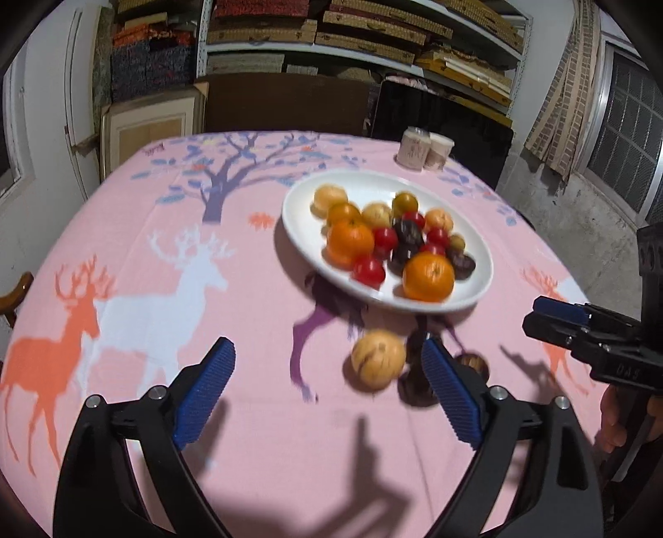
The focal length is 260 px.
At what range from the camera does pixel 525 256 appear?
354 millimetres

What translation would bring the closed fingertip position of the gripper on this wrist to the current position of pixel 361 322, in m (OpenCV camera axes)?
(0.029, 0.008, 0.088)

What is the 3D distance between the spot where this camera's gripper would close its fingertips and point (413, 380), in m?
0.081

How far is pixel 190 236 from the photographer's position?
0.255 meters

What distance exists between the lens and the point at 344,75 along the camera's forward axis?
1079mm

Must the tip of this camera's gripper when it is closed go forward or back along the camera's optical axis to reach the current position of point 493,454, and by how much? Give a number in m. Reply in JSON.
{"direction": "back", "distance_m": 0.087}

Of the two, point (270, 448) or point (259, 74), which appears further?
point (259, 74)

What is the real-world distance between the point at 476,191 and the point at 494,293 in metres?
0.348

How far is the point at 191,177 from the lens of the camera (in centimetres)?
34.9

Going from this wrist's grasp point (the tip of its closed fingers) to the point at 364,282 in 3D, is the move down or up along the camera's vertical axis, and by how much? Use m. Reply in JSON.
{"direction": "up", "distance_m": 0.027}

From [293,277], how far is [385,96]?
48.68 inches

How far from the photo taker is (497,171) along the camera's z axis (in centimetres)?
138.9

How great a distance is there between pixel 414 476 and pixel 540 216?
174.8 cm

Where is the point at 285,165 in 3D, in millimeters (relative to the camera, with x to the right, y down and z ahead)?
(-76, -193, 425)

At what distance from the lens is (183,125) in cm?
96.3

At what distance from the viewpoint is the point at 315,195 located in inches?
11.52

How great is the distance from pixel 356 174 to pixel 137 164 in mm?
427

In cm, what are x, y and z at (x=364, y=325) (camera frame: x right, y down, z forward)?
(3.1, 4.5, 21.7)

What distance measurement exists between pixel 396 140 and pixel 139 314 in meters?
1.384

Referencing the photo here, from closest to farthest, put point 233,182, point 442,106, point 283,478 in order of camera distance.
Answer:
point 283,478 → point 233,182 → point 442,106

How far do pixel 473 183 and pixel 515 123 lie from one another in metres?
1.419

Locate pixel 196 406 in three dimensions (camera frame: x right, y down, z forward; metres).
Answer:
(-0.046, 0.047, 0.072)

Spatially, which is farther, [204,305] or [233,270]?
[233,270]

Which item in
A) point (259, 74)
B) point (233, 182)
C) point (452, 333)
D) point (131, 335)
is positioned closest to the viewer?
point (131, 335)

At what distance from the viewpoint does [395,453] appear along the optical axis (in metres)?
0.141

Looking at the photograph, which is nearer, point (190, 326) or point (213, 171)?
point (190, 326)

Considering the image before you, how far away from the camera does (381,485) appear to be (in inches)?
4.85
